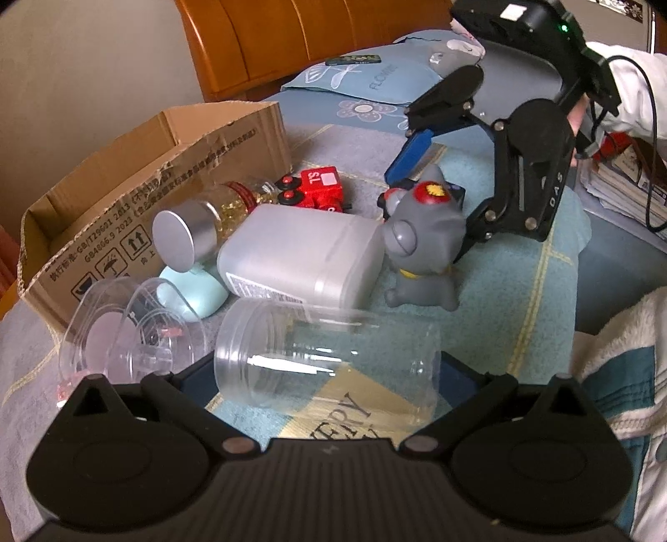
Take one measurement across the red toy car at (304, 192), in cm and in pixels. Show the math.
Actual size ≈ 4.7 cm
Opposite edges: (278, 196), (342, 188)
Size in pixels = √((342 − 278)² + (196 − 188)²) = 64 px
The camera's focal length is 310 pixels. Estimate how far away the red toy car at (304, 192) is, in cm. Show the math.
Distance = focal length × actual size ÷ size in pixels = 310 × 4.7 ÷ 64 = 22.8 cm
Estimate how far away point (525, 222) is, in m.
0.142
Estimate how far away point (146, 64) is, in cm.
62.8
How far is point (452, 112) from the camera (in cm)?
19.6
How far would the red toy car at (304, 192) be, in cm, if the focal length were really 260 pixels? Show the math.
Distance = focal length × actual size ÷ size in pixels = 260 × 4.7 ÷ 64 = 19.1 cm
